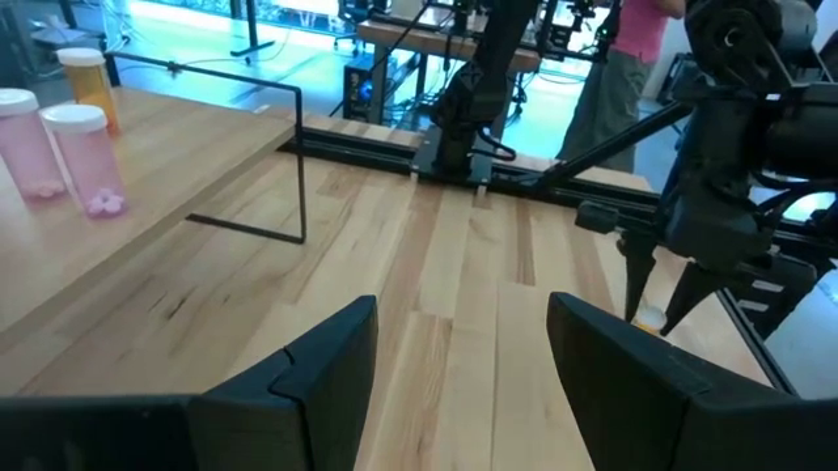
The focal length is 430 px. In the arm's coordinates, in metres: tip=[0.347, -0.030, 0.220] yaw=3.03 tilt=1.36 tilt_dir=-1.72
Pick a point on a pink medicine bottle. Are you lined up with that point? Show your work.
Pink medicine bottle: pixel (76, 122)
Where the gripper would land if it went straight down: below the image
Offset right in the image ≈ -0.193 m
Offset up in the image ≈ 0.138 m
Image right, in the arm's axes = (cos(yaw), sin(yaw)) = (cos(3.03), sin(3.03)) = (-0.994, 0.111)
Image up, in the arm's axes = (-sin(yaw), cos(yaw)) = (-0.111, -0.994)
Move = offset right × image right + offset up × image up = -0.193 × (-0.994, 0.111) + 0.138 × (-0.111, -0.994) = (0.177, -0.159) m
New position = tip + move = (0.347, -0.030) + (0.177, -0.159) = (0.524, -0.189) m
Length of the move = √(0.177² + (-0.159)²) = 0.238 m
Lined up (within 0.02 m)? 0.238 ≥ 0.02, so no
